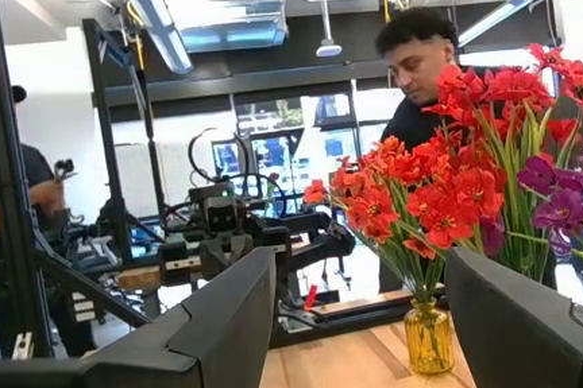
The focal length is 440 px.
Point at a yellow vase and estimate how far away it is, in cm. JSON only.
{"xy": [427, 319], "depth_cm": 59.0}
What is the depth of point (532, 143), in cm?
32.1
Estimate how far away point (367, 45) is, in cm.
508.8
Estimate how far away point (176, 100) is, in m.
4.764
